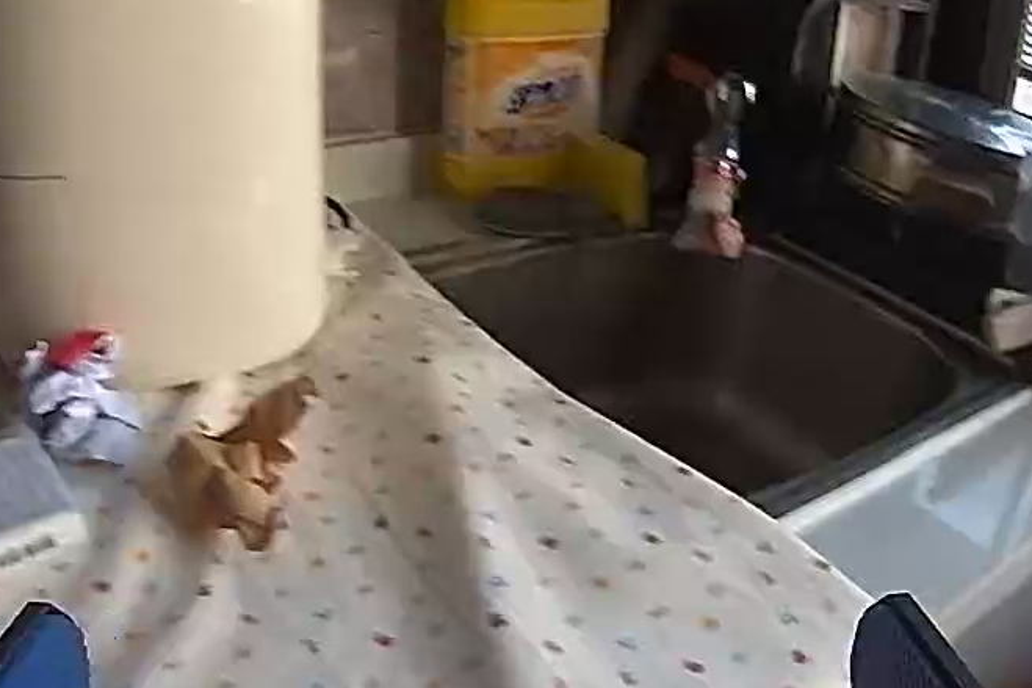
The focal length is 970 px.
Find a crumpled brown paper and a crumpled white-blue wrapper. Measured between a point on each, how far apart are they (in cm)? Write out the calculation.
Crumpled brown paper: pixel (240, 469), depth ≈ 41.9 cm
Crumpled white-blue wrapper: pixel (79, 401), depth ≈ 44.4 cm
Difference across the image ≈ 9.2 cm
Depth difference = 44.4 − 41.9 = 2.5 cm
Straight-line distance = √(difference across the image² + depth difference²) = √(9.2² + 2.5²) = 9.5 cm
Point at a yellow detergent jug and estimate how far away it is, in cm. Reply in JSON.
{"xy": [526, 63], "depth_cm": 76.1}
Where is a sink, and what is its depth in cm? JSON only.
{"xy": [714, 354], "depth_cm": 78.7}
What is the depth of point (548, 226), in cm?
76.6
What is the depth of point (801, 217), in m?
0.754
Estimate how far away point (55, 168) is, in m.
0.442
